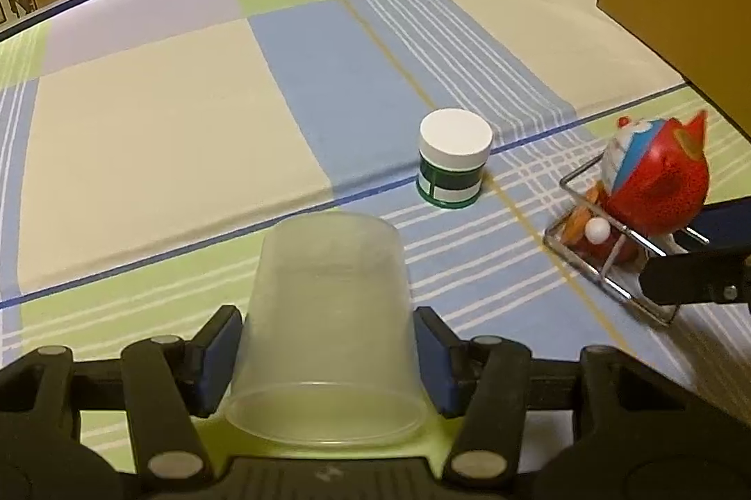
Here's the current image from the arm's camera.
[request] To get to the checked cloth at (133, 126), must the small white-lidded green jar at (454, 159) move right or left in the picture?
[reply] Left.
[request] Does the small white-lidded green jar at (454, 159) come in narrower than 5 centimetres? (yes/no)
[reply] Yes.
